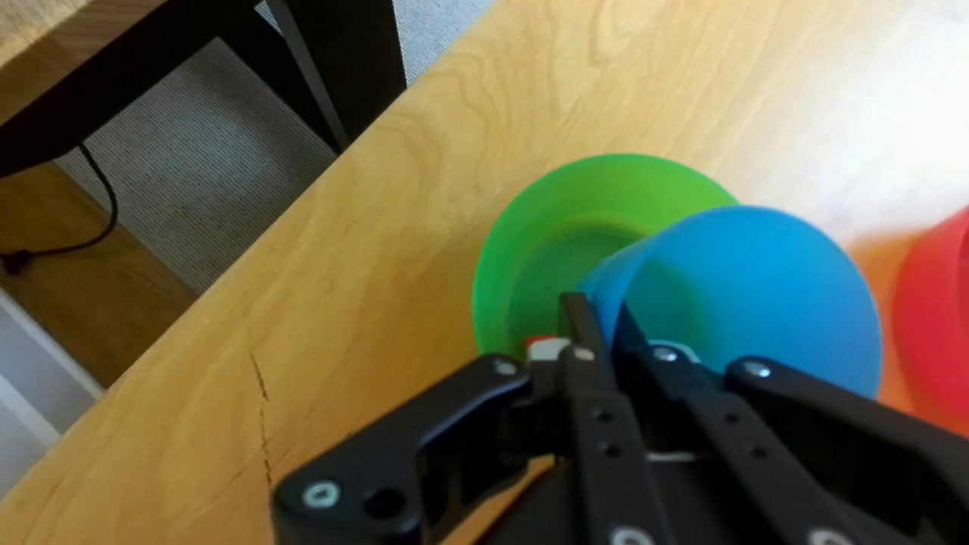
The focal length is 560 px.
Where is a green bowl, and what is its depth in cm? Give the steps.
Location: (610, 197)
Edge pixels: (472, 309), (677, 163)
Size in the image = √((677 - 472)² + (309 - 163)²) = 252 px
Real size ≈ 9.7 cm
Distance = focal length · real size / size in the image = 560 · 9.7 / 252 = 21.6 cm
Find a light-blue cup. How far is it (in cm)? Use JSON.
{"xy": [738, 286], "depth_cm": 19.0}
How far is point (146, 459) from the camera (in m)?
0.233
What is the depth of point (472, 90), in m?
0.269
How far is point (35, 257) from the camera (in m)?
1.007
